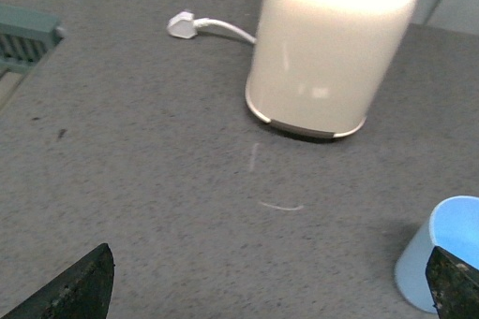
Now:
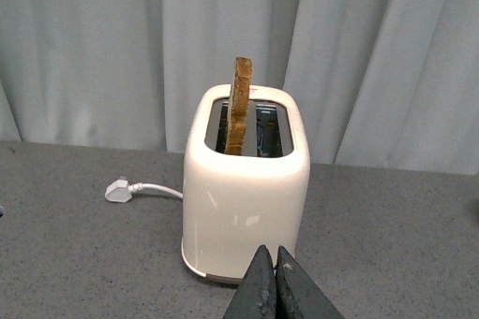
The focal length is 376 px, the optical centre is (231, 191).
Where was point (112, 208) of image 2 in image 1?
[174, 43]
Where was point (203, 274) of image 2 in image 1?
[268, 119]
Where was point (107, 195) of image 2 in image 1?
[170, 27]
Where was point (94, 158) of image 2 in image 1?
out of view
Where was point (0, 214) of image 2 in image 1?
[60, 37]
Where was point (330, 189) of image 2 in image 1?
[415, 53]
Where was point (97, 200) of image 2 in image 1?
[159, 33]
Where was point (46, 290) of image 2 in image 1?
[109, 115]
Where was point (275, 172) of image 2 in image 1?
[374, 4]
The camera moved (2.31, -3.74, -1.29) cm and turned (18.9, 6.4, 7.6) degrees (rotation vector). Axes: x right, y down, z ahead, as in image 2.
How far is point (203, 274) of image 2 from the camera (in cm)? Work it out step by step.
Same point in image 1: (268, 119)
Lens distortion: small
With the camera's turn undone = (268, 119) rotated by (-18.9, -6.4, -7.6) degrees = (224, 243)
Disparity in y = 243 − 274 = -31 px
Pixels from centre = 243 − 191 = 52 px
Depth = (focal length × move down − pixels from centre × move ahead) / disparity = (376 × (-3.74) − 52 × (-1.29)) / (-31) = (-1406.24 − (-67.08)) / (-31) = -1339.16 / (-31) = 43.2 cm
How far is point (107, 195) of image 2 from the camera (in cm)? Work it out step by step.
Same point in image 1: (170, 27)
Lens distortion: small
With the camera's turn undone = (170, 27) rotated by (-18.9, -6.4, -7.6) degrees = (120, 169)
Disparity in y = 169 − 195 = -26 px
Pixels from centre = 169 − 191 = -22 px
Depth = (focal length × move down − pixels from centre × move ahead) / disparity = (376 × (-3.74) − (-22) × (-1.29)) / (-26) = (-1406.24 − 28.38) / (-26) = -1434.62 / (-26) = 55.2 cm
